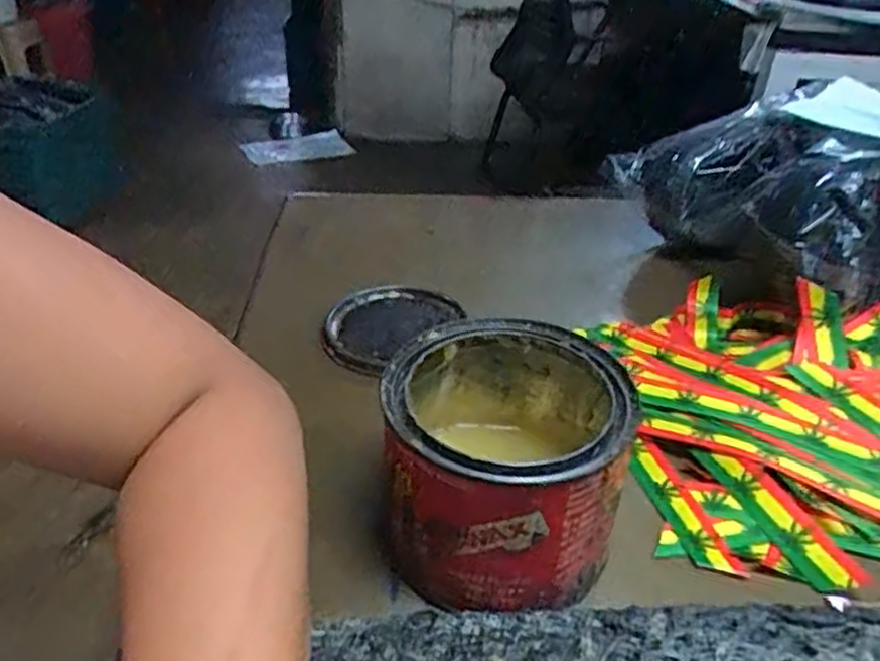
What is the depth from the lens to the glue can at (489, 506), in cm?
32.9
